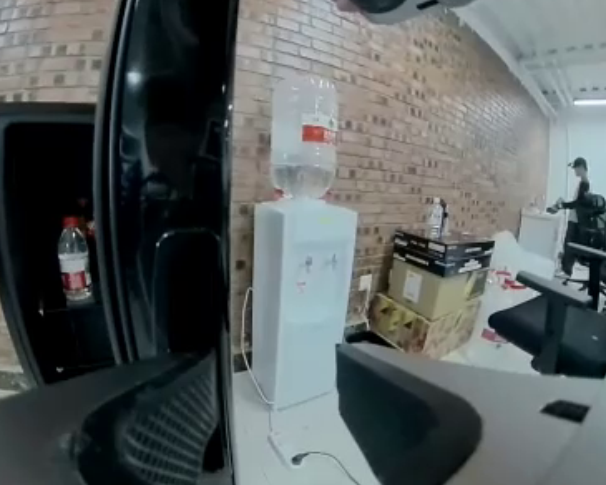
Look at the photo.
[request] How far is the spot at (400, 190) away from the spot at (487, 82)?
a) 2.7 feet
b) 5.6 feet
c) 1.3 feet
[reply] b
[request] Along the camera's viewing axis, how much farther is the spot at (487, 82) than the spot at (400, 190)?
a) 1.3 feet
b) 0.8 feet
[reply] a
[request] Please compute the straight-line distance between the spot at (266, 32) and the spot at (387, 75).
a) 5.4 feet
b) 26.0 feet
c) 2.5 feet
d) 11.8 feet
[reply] c
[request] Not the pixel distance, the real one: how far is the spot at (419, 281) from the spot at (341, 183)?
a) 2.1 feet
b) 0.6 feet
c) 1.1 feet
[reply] a
